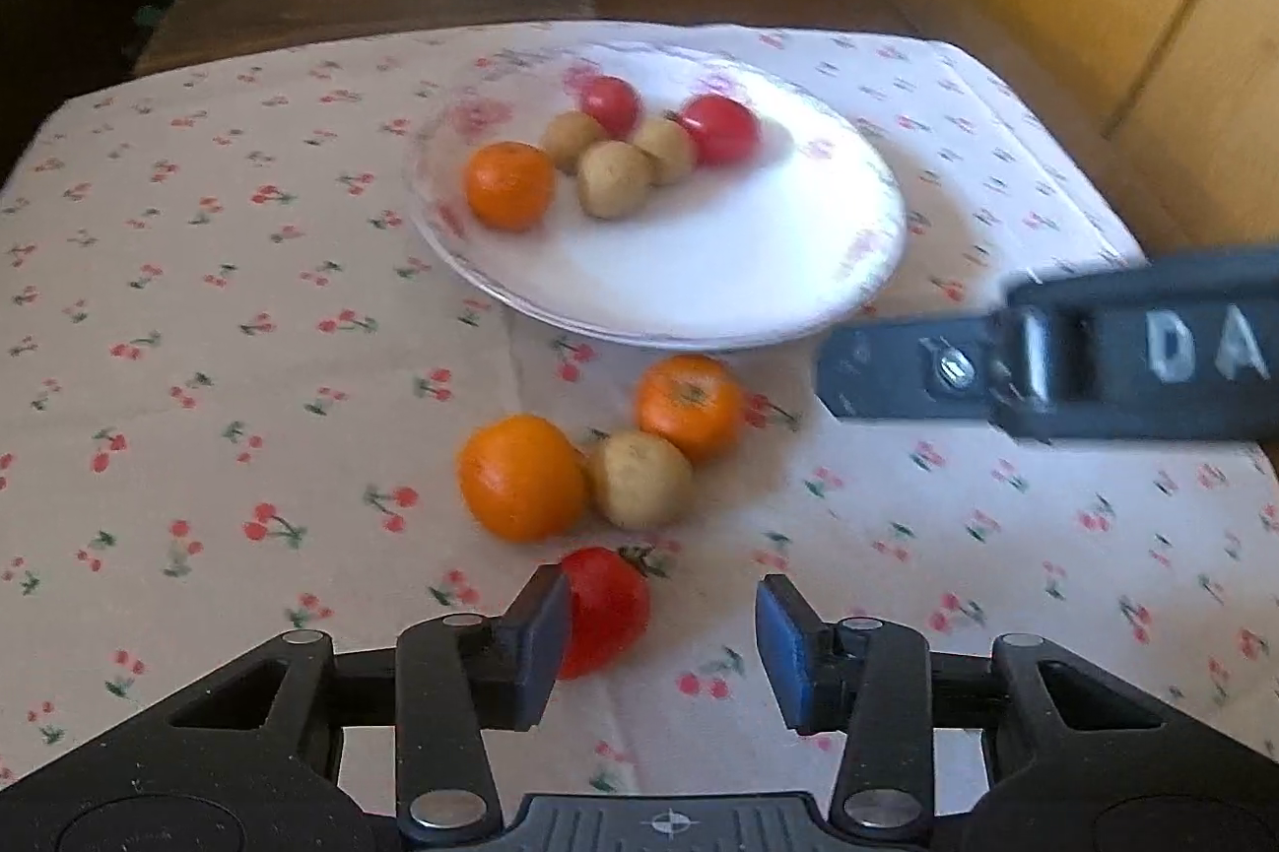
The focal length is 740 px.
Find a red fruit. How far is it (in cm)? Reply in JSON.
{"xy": [609, 613], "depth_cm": 17.9}
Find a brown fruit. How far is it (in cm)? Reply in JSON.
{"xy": [643, 480], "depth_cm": 19.9}
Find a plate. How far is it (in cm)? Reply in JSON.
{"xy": [722, 288], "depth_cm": 26.7}
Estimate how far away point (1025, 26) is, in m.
0.803
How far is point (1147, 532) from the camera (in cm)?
24.6
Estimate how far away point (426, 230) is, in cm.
22.2
